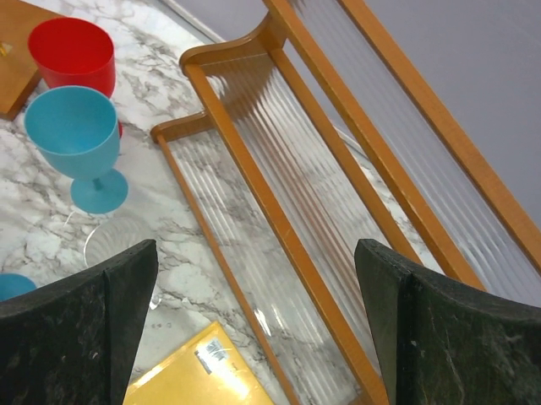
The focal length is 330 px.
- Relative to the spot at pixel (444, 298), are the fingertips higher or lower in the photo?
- higher
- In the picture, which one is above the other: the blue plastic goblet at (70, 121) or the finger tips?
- the blue plastic goblet at (70, 121)
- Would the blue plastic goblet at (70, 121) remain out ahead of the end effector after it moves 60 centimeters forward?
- no
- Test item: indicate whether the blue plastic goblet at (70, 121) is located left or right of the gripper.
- left
